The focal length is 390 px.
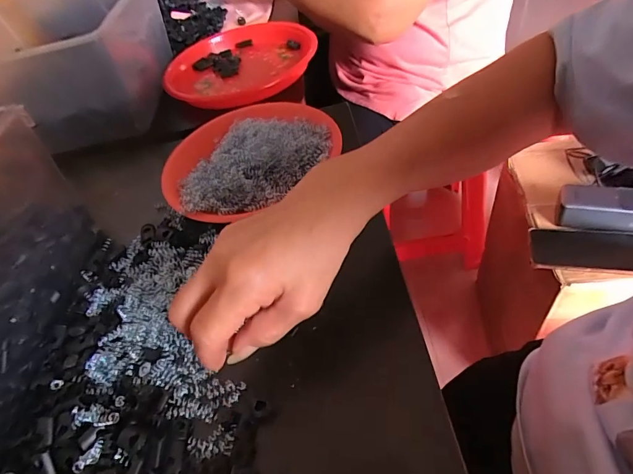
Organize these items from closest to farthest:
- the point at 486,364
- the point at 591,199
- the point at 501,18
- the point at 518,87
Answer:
the point at 518,87 → the point at 486,364 → the point at 591,199 → the point at 501,18

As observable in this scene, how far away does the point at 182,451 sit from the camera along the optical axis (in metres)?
0.253

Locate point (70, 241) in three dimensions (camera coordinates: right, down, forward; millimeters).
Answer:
(-245, 4, 387)

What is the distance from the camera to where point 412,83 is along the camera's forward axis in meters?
0.764

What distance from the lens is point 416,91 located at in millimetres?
760

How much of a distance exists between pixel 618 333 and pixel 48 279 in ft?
1.595

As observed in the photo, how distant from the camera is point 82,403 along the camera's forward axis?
27.6 cm

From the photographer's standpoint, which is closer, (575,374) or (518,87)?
(518,87)

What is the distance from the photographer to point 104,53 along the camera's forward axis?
456mm

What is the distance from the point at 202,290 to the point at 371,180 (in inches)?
4.91

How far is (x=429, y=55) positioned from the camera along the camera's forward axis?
2.421 feet

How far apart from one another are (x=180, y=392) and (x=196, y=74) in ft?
1.820

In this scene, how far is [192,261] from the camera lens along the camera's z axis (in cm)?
36.4

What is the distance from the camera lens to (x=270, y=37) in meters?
0.679

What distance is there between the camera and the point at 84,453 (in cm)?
25.8

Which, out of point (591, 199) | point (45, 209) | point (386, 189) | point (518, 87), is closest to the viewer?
point (386, 189)

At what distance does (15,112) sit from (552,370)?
517 mm

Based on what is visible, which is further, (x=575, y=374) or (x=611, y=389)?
(x=575, y=374)

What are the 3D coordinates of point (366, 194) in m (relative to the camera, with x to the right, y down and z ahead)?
(0.032, -0.028, 0.250)

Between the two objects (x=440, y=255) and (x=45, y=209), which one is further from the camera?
(x=440, y=255)

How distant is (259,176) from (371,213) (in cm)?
17.4

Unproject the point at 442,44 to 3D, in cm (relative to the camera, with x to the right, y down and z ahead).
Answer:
(23.7, -36.3, 72.7)
